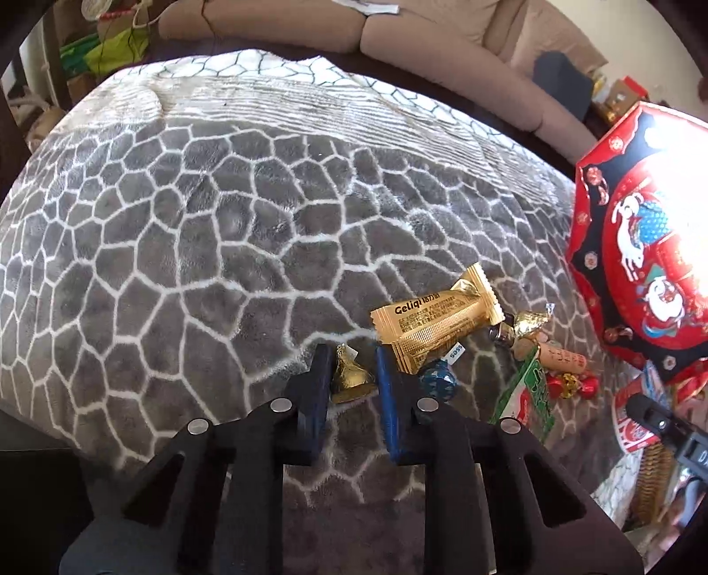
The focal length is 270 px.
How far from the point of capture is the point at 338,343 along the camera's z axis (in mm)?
133

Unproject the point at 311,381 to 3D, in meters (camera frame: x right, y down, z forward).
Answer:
(-0.014, 0.033, 0.089)

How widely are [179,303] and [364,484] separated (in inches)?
5.03

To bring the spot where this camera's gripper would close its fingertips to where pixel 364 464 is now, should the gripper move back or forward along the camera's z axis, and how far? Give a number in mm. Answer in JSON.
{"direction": "back", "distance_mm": 19}

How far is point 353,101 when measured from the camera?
217 millimetres

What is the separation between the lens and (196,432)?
5.8 centimetres

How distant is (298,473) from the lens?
0.336 feet

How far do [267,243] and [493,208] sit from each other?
0.625 feet

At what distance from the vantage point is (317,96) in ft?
0.685

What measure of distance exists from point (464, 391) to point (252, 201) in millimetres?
167

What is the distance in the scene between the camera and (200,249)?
5.09 inches

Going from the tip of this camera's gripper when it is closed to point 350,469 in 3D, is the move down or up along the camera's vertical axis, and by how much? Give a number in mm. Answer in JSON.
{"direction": "down", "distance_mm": 54}

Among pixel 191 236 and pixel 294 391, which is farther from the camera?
pixel 191 236

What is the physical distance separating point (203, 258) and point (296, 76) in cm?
21.8

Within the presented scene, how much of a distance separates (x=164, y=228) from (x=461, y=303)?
17.3 cm

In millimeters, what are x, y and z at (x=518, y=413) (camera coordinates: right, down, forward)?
(93, 73, 121)

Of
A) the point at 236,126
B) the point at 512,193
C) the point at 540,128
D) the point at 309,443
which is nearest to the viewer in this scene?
the point at 309,443

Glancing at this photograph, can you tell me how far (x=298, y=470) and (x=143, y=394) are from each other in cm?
8.2

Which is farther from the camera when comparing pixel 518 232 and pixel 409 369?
pixel 518 232

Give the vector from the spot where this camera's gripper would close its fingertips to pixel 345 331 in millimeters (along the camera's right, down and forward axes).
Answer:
(-3, -12, 5)

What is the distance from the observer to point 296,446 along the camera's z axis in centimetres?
6.3

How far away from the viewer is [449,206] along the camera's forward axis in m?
0.194

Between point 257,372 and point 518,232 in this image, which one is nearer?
point 257,372

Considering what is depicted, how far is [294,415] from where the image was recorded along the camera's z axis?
0.073 meters

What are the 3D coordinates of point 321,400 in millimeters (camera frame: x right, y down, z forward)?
(-10, 37, 81)

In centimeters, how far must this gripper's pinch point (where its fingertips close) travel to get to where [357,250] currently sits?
6.0

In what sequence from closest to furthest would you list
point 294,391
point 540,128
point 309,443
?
point 309,443
point 294,391
point 540,128
